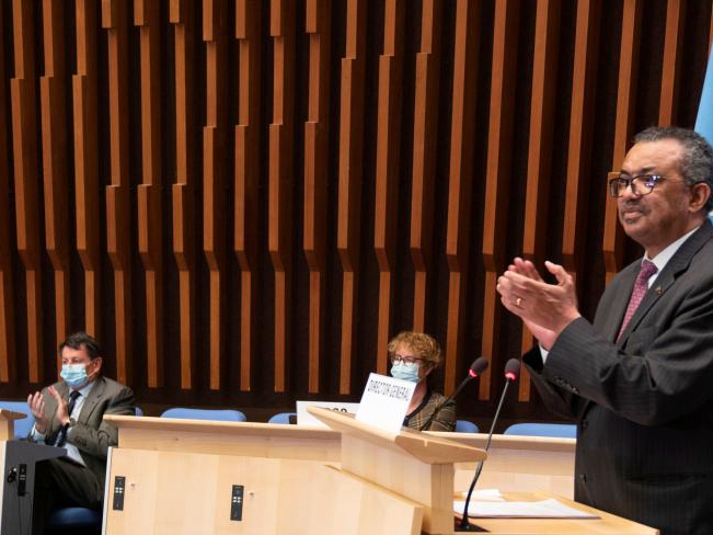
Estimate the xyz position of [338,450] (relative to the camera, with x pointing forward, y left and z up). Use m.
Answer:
(4.54, 0.06, -0.61)

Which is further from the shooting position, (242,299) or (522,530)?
(242,299)

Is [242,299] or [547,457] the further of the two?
[242,299]

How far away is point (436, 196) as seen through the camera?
20.5 ft

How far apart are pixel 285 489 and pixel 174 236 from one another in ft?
7.42

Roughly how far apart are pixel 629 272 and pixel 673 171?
31 centimetres

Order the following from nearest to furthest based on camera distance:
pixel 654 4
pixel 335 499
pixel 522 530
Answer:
pixel 522 530 → pixel 335 499 → pixel 654 4

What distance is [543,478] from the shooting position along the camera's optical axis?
444 centimetres

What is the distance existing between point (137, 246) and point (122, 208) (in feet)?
0.82

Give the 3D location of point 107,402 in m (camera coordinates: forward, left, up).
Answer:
(5.64, 1.06, -0.58)

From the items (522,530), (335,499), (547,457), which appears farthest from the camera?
(547,457)

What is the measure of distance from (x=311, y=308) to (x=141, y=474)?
183 centimetres

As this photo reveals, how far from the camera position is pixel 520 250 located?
244 inches

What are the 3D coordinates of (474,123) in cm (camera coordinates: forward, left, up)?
(612, -54, 66)

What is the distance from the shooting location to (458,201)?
610 cm

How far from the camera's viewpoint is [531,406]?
20.6ft

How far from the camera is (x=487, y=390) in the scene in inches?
244

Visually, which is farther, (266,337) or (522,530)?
(266,337)

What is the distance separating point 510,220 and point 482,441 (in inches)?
79.0

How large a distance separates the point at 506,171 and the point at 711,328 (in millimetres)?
3752

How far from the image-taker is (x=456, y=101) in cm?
605

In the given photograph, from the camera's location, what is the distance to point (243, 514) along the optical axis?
4.54m

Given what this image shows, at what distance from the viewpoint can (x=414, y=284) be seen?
6.34 m
